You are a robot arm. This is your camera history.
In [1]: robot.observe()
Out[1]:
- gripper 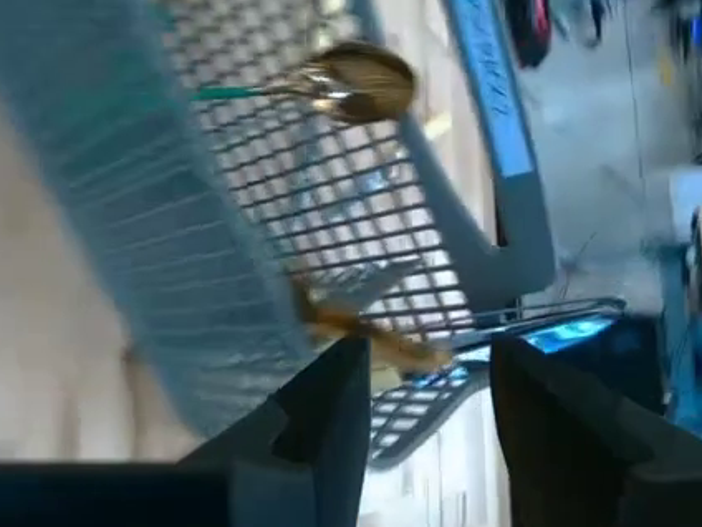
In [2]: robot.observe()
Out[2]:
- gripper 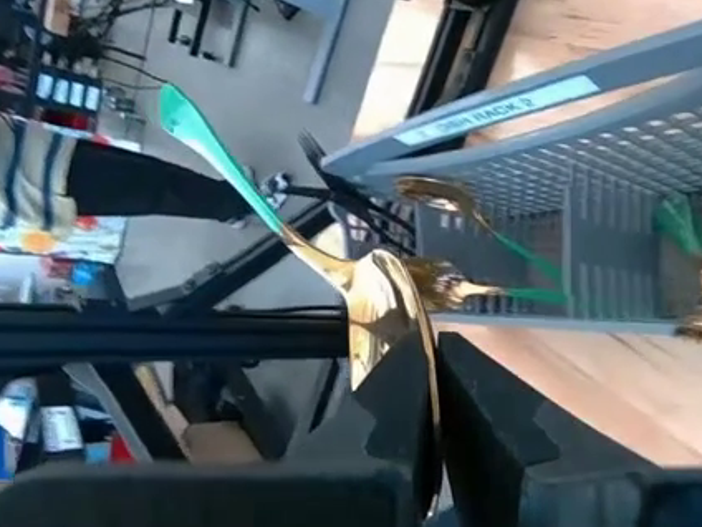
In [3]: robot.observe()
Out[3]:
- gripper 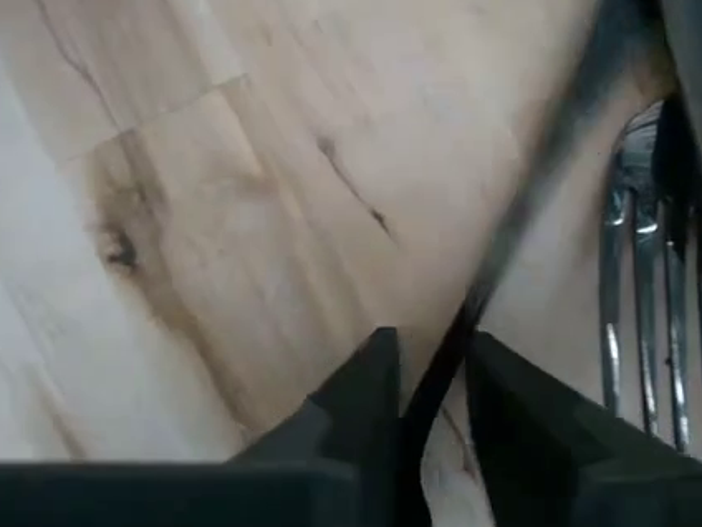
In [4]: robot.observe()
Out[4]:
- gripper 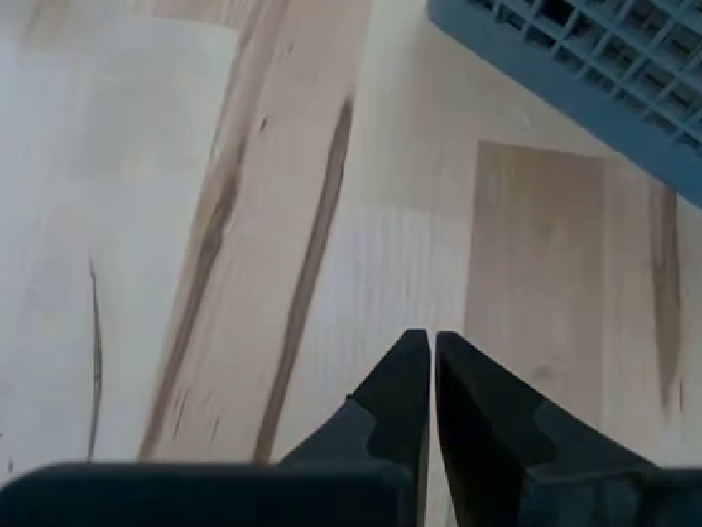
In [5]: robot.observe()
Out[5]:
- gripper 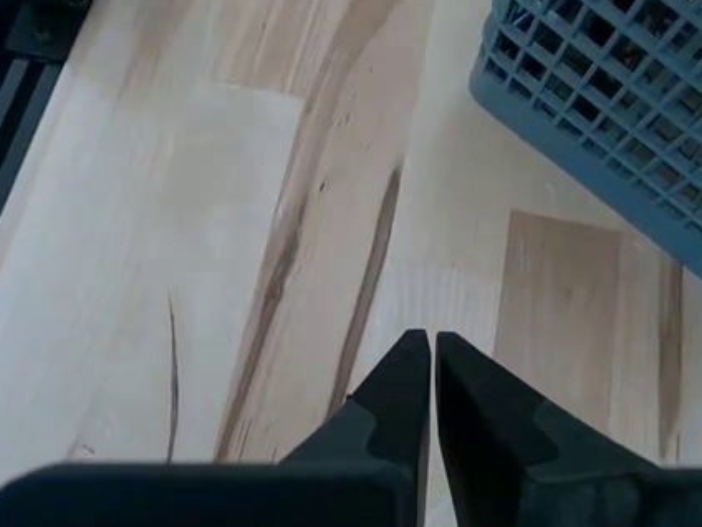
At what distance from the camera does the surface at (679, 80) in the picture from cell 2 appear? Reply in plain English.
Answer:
It's about 18.5 cm away.
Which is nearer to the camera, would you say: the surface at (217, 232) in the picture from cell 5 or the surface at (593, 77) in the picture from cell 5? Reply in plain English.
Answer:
It's the surface at (593, 77) in the picture from cell 5.
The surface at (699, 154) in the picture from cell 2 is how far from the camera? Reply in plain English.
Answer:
I'd say 25.0 cm.
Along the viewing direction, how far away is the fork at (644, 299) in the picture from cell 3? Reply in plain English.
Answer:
Looks like 10.1 cm.
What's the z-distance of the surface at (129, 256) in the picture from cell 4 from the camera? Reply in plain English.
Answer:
16.9 cm from the camera.
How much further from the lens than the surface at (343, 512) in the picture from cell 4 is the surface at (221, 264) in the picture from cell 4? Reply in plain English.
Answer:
By about 13.4 cm.
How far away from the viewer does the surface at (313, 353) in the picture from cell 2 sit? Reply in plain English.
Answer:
I'd say 52.3 cm.
